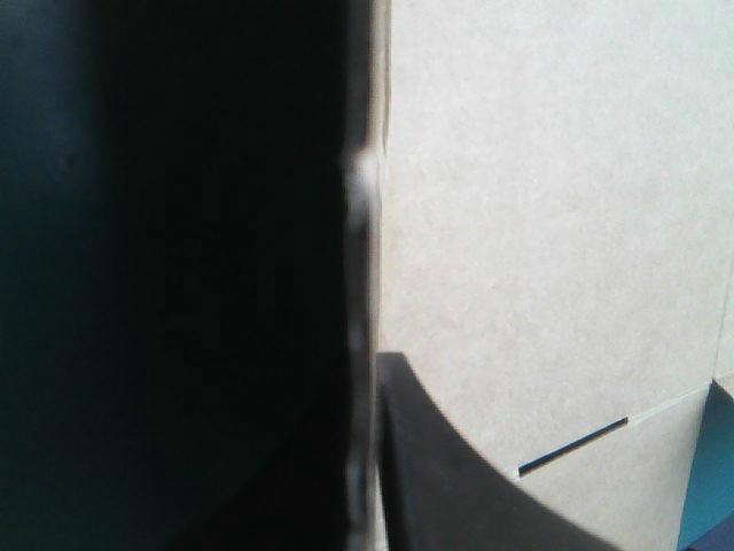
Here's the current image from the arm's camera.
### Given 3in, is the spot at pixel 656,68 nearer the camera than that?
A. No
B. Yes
A. No

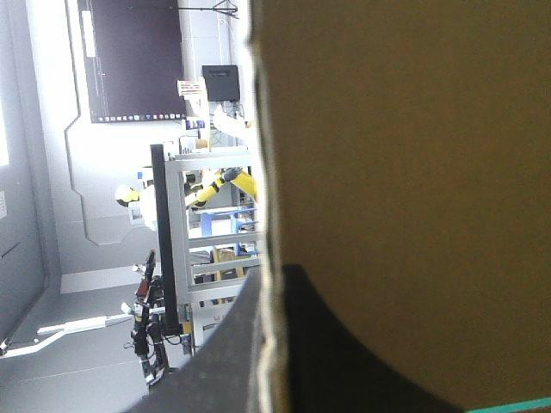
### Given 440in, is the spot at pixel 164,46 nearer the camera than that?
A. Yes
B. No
A. Yes

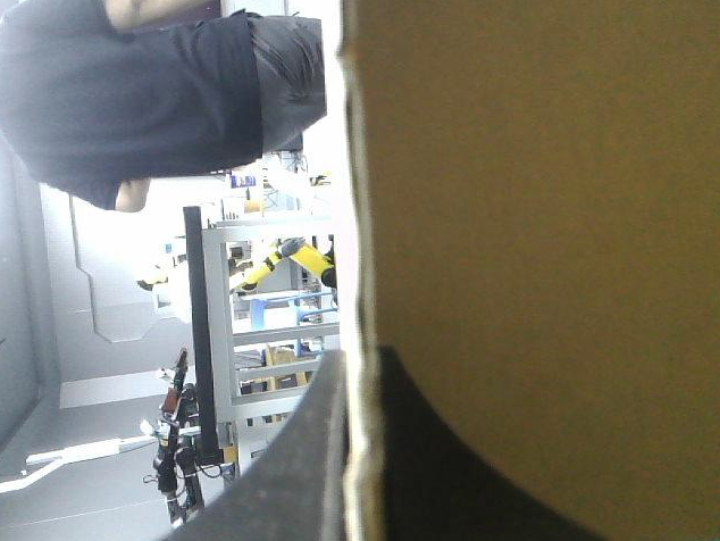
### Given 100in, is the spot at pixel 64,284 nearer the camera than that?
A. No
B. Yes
A. No

